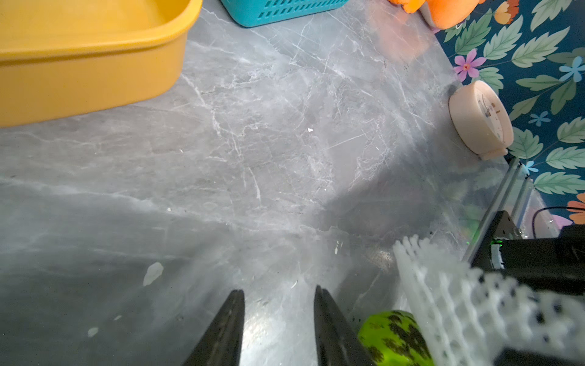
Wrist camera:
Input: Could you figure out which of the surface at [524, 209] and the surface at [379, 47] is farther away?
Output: the surface at [524, 209]
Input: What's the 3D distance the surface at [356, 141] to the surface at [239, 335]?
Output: 22.2 cm
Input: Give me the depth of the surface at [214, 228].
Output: 15.1 cm
